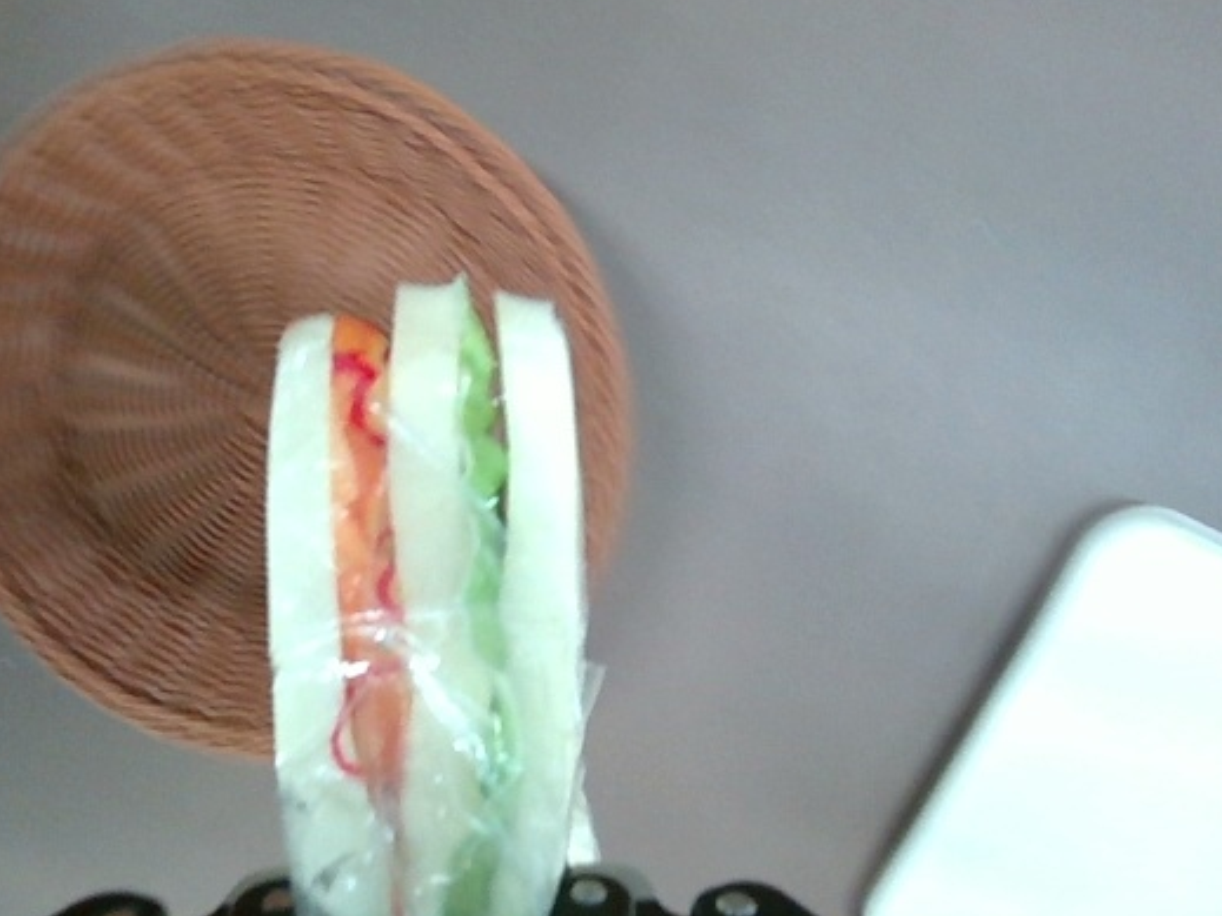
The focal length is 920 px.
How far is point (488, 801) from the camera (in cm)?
11.0
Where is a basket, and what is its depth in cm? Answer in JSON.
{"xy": [104, 432], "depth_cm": 41.2}
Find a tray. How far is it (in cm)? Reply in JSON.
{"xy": [1164, 827], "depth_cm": 44.5}
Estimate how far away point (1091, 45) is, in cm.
38.4
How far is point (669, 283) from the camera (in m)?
0.407
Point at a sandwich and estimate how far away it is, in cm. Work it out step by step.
Location: (432, 662)
Endpoints: (269, 651), (582, 644)
Apparent size = √((582 - 269)² + (651 - 644)²) = 313 px
Actual size ≈ 4.1 cm
Distance from the camera = focal length · actual size / apparent size = 920 · 4.1 / 313 = 12.1 cm
